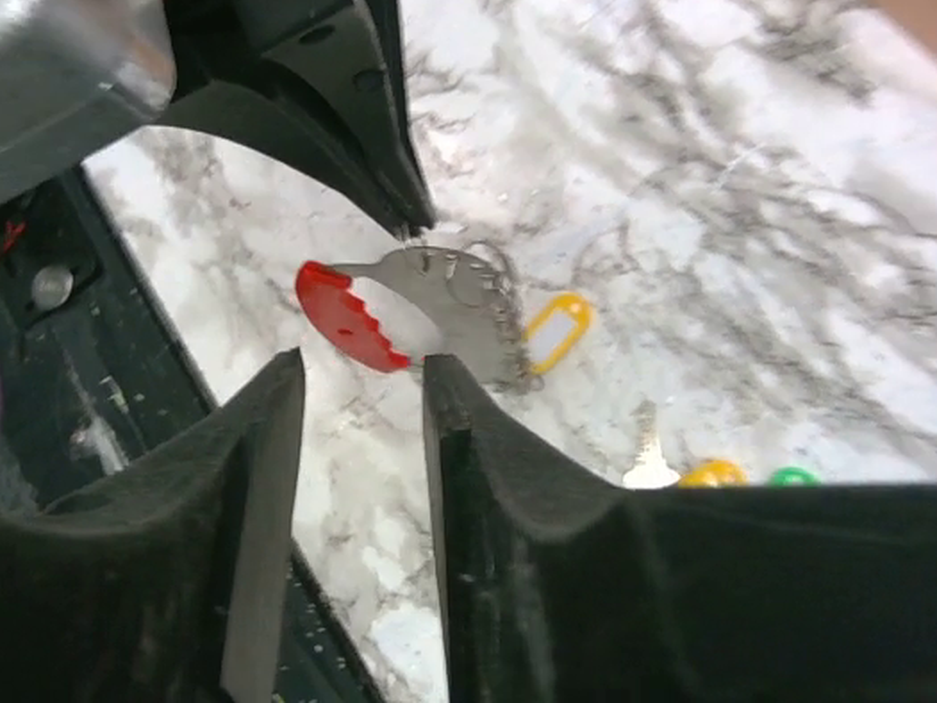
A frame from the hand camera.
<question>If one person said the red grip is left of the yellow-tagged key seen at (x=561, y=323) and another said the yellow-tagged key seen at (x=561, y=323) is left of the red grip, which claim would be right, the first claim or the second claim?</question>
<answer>The first claim.</answer>
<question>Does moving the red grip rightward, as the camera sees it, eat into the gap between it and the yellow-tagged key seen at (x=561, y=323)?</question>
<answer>Yes.</answer>
